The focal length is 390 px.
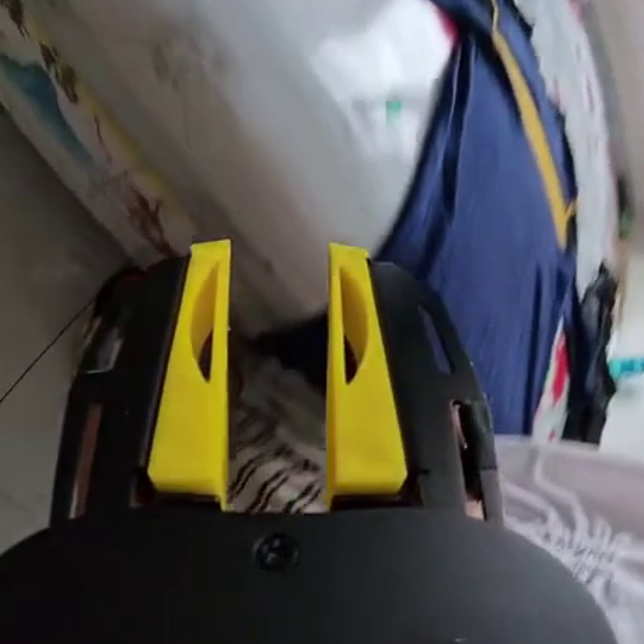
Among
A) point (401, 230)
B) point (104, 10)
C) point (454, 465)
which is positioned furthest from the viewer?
point (401, 230)

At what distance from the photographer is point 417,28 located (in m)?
0.246

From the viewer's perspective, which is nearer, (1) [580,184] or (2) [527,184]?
(2) [527,184]

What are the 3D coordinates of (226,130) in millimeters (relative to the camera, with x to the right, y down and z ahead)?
(-43, -86, 161)

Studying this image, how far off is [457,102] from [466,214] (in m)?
0.095

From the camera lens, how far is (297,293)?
0.734 ft

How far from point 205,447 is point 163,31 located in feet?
0.542

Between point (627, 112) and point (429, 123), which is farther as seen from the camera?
point (627, 112)

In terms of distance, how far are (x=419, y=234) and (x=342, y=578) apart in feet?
0.774

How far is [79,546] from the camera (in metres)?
0.048

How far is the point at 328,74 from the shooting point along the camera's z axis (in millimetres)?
187

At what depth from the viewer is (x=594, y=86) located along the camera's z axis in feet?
3.409

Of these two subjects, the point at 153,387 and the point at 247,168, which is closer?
the point at 153,387

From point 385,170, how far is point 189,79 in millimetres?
131

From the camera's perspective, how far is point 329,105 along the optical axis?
19.0 cm

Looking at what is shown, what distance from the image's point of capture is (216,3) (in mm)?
136

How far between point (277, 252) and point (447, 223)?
147 mm

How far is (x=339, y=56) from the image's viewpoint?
192 millimetres

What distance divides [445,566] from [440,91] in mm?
318

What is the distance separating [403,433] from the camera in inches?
2.95

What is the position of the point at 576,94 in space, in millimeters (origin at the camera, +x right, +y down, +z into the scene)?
(655, -527, 763)

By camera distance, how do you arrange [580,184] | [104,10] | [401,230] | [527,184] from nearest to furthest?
1. [104,10]
2. [401,230]
3. [527,184]
4. [580,184]

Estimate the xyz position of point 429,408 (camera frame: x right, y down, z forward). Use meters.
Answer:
(0.022, 0.018, 0.079)
